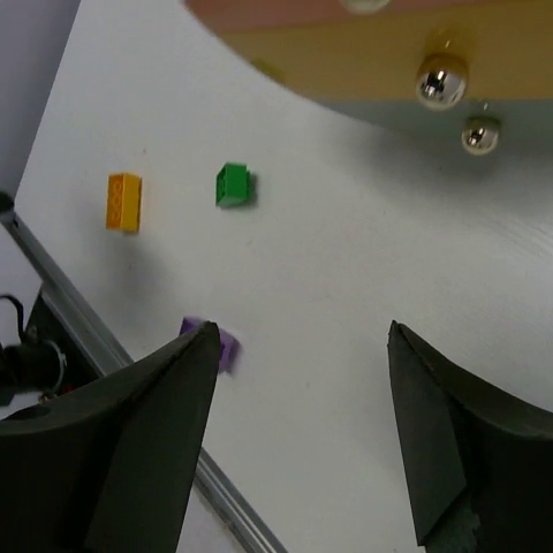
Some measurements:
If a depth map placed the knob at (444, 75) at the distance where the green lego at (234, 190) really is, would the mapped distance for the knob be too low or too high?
too high
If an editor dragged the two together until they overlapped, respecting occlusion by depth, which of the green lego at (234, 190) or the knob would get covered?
the green lego
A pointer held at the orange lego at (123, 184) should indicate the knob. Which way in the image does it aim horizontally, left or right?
right
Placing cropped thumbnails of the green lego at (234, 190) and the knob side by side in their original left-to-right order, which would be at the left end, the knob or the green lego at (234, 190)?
the green lego
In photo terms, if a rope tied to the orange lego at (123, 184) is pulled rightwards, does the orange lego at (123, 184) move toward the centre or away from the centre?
toward the centre
